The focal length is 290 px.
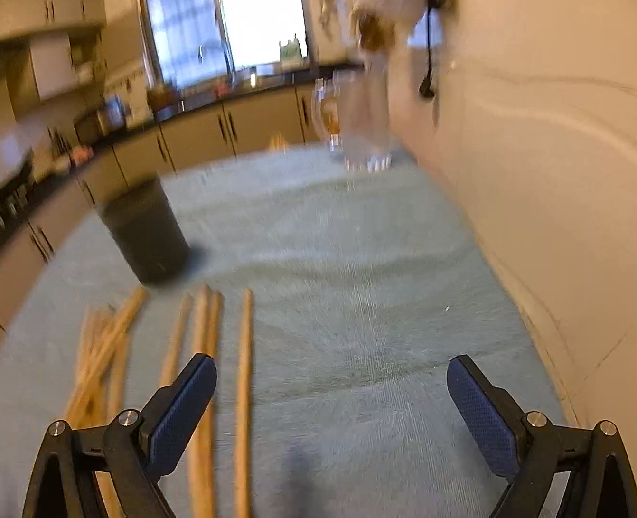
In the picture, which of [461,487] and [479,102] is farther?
[479,102]

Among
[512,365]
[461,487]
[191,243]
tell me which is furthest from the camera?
[191,243]

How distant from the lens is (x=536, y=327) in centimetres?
32.1

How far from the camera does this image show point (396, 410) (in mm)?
161

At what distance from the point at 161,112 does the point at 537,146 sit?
5.984 ft

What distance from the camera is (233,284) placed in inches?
10.77

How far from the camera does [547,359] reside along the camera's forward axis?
0.29m

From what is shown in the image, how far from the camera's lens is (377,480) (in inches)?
5.04

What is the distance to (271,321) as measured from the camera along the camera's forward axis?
9.18 inches

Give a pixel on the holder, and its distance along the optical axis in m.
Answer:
(145, 235), 0.261 m

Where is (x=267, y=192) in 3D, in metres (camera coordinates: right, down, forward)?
(-0.075, -0.098, 0.415)

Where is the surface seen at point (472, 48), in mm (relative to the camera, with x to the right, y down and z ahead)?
(245, -351, 335)

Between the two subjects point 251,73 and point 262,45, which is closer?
point 251,73

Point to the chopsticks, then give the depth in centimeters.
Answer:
(212, 333), 22.9 centimeters

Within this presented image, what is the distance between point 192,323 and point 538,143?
43.9 cm

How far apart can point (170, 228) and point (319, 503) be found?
28.7 cm

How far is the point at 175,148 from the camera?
1.36m

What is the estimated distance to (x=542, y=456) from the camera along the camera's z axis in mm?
43

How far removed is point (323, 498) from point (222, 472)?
6.5cm
